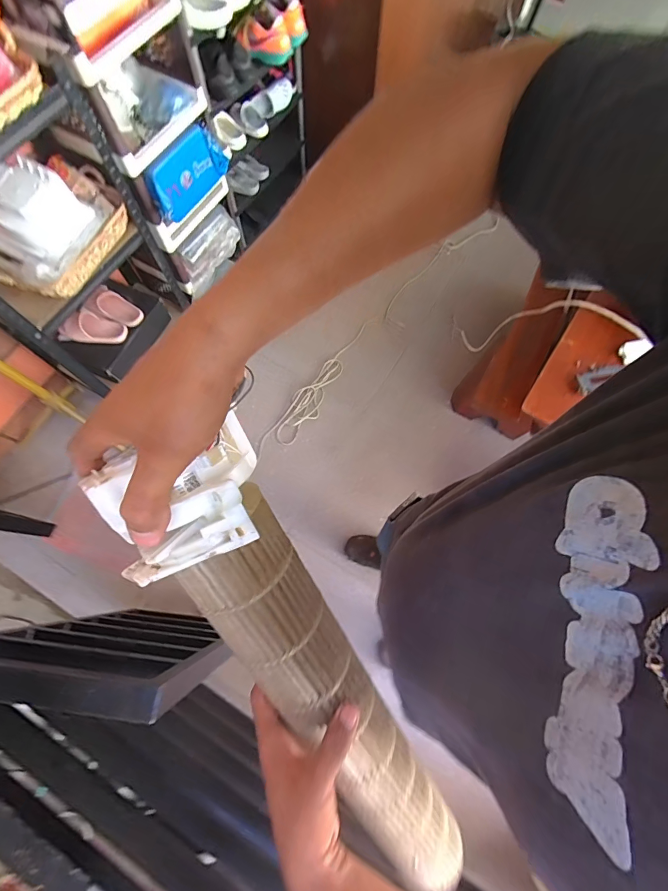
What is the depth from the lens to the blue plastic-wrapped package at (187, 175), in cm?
118.0
